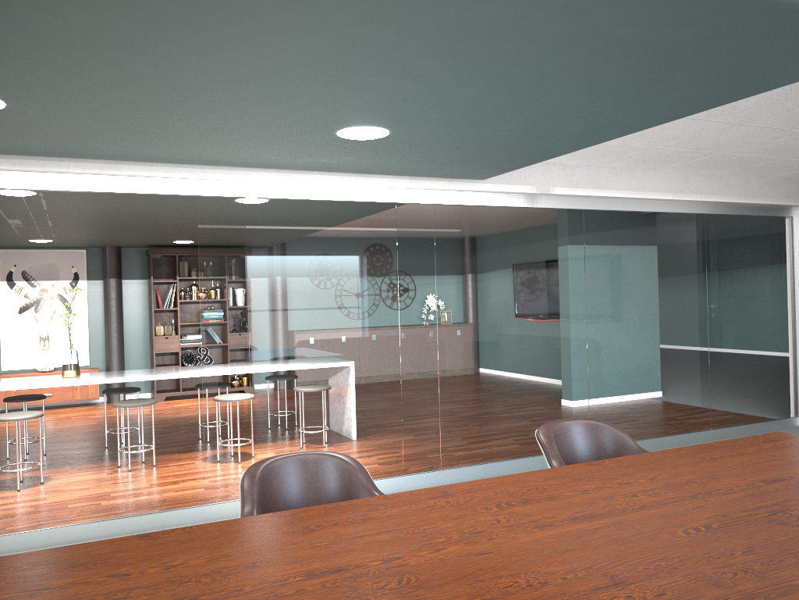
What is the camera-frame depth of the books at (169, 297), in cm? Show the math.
Edge pixels: (172, 284), (166, 308)
True span across the view ~ 33.1 cm
Apparent span = sqrt((172 - 166)**2 + (308 - 284)**2) = 25 px
Focal length ~ 690 px
Distance from the camera = focal length * true span / apparent span = 690 * 33.1 / 25 = 913.6 cm
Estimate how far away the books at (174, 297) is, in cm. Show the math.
Edge pixels: (175, 283), (172, 308)
True span across the view ~ 33.2 cm
Apparent span = sqrt((175 - 172)**2 + (308 - 283)**2) = 25 px
Distance from the camera = focal length * true span / apparent span = 690 * 33.2 / 25 = 916.3 cm
